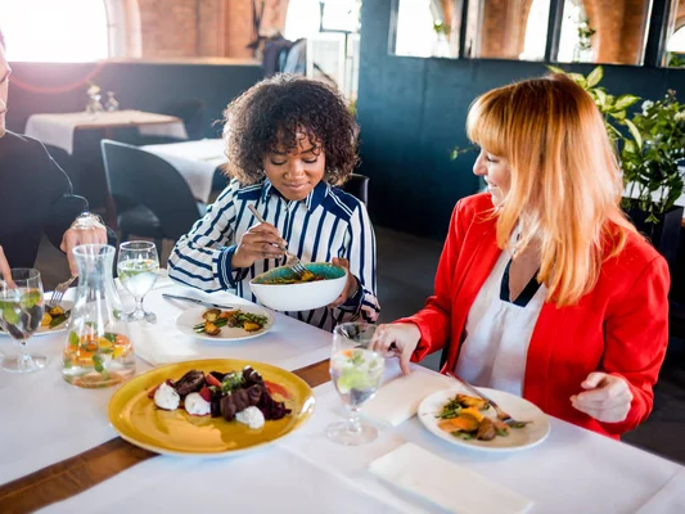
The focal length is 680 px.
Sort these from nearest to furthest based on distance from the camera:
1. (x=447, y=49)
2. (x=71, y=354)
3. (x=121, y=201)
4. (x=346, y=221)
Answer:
(x=71, y=354) < (x=346, y=221) < (x=121, y=201) < (x=447, y=49)

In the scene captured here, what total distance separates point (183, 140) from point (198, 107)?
58 centimetres

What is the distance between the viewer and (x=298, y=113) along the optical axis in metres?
1.67

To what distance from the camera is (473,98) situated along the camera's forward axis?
467cm

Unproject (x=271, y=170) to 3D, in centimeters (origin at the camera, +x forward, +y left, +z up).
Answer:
(169, 18, 22)

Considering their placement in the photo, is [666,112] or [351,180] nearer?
[351,180]

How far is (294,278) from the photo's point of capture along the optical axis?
148 cm

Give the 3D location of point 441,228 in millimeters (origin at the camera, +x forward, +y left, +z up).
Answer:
(5024, -732, 214)

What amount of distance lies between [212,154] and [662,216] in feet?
7.96

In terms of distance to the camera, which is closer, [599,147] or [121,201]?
[599,147]

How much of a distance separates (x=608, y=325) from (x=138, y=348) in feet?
2.87

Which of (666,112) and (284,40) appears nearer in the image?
(666,112)

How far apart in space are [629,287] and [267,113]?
93cm

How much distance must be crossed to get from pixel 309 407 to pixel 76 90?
5764 millimetres

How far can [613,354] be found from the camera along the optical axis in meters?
1.23

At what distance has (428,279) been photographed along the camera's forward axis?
167 inches

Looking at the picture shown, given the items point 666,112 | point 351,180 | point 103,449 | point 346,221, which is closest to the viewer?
point 103,449

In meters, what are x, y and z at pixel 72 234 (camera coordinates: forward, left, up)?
(1.53, 0.61, 0.05)

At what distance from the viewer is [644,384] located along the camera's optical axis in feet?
3.92

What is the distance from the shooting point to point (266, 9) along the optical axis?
8462 millimetres

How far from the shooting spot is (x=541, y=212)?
1277 millimetres

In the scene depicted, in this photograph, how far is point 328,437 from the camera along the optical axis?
38.4 inches

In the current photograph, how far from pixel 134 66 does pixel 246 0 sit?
2.27 m
